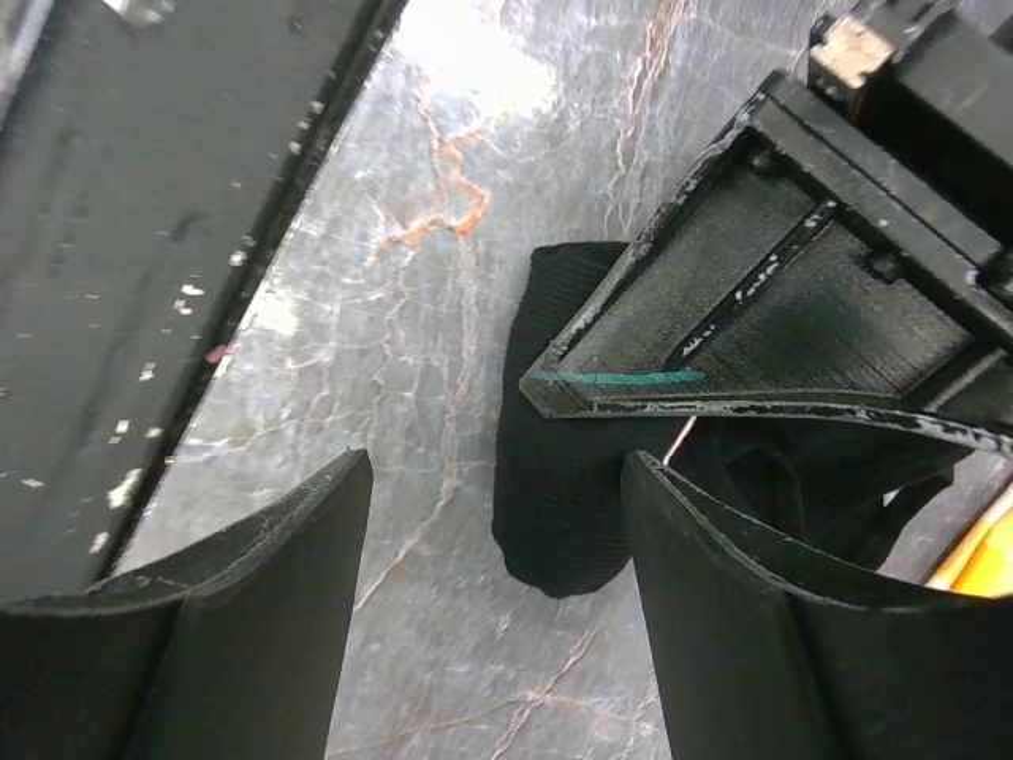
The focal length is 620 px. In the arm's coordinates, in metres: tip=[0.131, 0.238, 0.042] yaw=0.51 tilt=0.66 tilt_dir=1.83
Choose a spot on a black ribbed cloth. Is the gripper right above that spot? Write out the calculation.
Black ribbed cloth: pixel (814, 478)
Spot straight below the gripper: (473, 424)
Error right in the picture ≈ 0.101 m
Error up in the picture ≈ -0.018 m
Picture right, in the arm's axes = (cos(yaw), sin(yaw)) = (cos(0.51), sin(0.51)) = (0.873, 0.488)
Picture up, in the arm's axes = (-sin(yaw), cos(yaw)) = (-0.488, 0.873)
Move = error right × picture right + error up × picture up = 0.101 × (0.873, 0.488) + (-0.018) × (-0.488, 0.873) = (0.097, 0.034) m
New position = tip + move = (0.131, 0.238) + (0.097, 0.034) = (0.228, 0.272) m
Distance to move = √(0.097² + 0.034²) = 0.103 m
Lined up (within 0.02 m)? 0.103 ≥ 0.02, so no
